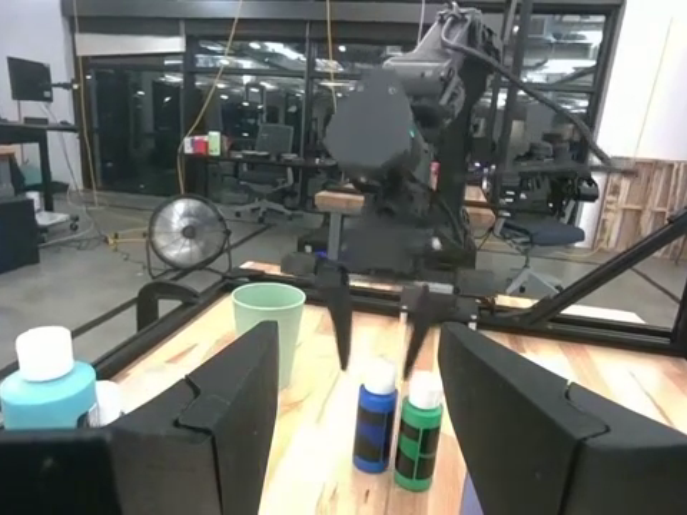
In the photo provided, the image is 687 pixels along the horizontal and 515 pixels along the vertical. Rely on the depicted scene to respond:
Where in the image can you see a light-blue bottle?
(49, 394)

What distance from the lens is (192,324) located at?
26.40 inches

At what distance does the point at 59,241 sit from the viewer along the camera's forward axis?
3.73 metres

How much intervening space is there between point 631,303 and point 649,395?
9.890 ft

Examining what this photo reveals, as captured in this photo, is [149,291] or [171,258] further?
[171,258]

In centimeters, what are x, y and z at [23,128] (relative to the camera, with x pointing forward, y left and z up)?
(342.5, 243.1, 98.5)

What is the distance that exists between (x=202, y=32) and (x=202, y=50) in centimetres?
16.7

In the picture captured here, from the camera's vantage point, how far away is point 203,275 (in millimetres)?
3454

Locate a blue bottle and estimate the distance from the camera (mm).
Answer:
(372,415), 392 mm

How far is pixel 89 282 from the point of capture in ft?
10.21

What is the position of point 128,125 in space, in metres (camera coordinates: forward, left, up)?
(4.747, 2.243, 1.377)

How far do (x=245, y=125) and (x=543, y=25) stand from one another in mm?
2729

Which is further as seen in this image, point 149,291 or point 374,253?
point 149,291

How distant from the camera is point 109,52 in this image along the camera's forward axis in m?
4.59

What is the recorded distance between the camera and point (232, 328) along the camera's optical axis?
0.67m

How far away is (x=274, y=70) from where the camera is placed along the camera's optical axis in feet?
14.42

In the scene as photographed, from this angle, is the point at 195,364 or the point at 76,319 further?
the point at 76,319

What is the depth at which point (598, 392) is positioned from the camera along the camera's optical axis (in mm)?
571

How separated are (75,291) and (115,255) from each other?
81.4cm
